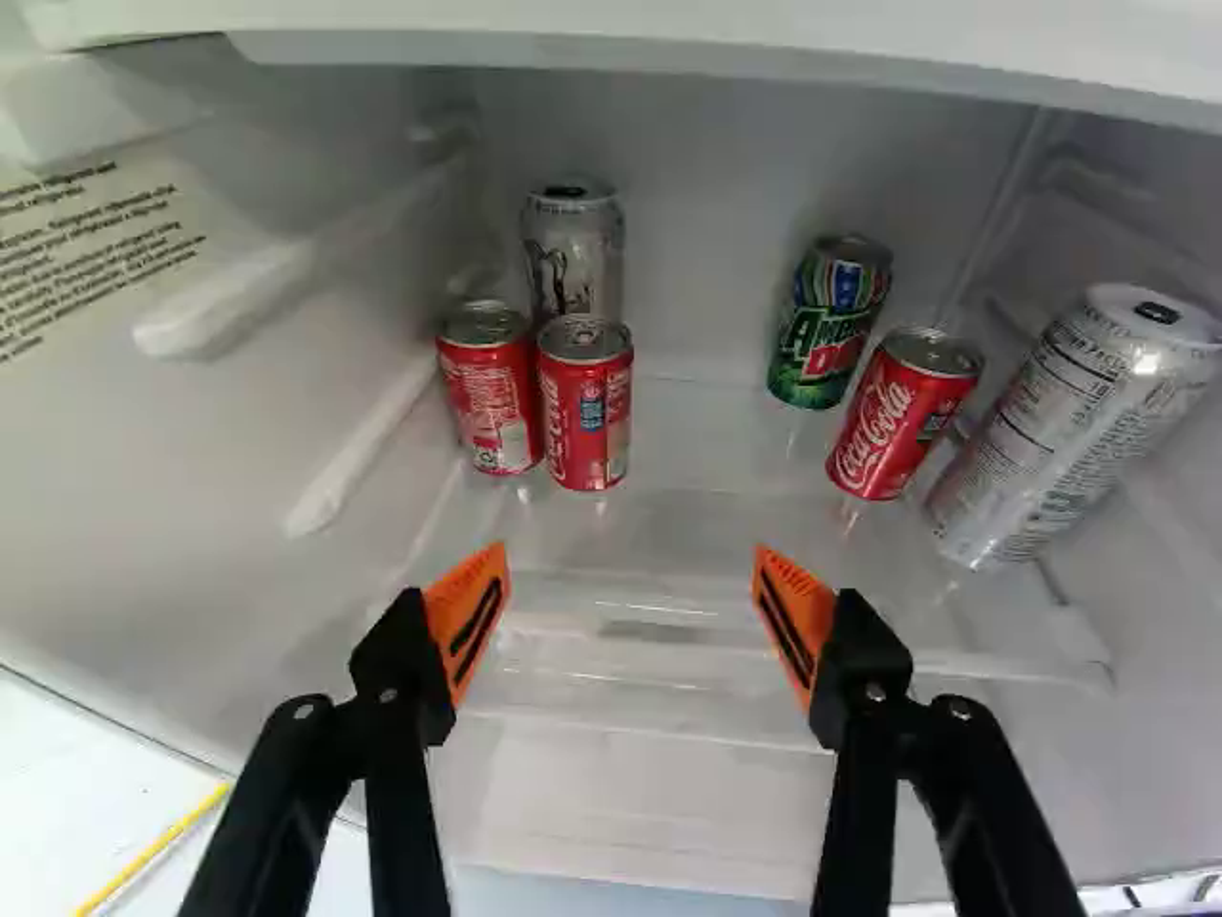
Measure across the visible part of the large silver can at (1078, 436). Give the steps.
Real span ≈ 6.7 cm
Endpoints: (1014, 375), (1119, 475)
Apparent span = √((1119 − 1014)² + (475 − 375)²) = 145 px
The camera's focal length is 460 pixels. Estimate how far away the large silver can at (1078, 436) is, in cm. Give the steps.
Distance from the camera = focal length × real span / apparent span = 460 × 6.7 / 145 = 21.3 cm
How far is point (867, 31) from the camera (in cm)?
8.2
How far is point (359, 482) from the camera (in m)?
0.22
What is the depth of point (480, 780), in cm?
46.2
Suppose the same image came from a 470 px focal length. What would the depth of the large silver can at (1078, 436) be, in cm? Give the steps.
Distance from the camera = focal length × real span / apparent span = 470 × 6.7 / 145 = 21.7 cm
